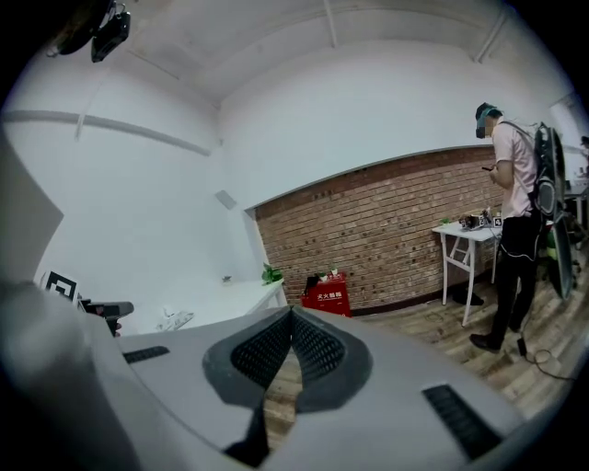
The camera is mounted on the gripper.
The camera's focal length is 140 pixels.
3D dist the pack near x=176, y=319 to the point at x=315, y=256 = 1180 millimeters.
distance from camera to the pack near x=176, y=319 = 494 millimeters.
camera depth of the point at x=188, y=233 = 928 millimeters.
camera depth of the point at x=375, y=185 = 1081 millimeters.
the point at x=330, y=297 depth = 1163 millimeters.
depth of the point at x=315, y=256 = 1359 millimeters.
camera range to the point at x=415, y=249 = 1026 millimeters.
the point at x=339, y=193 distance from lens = 1197 millimeters.
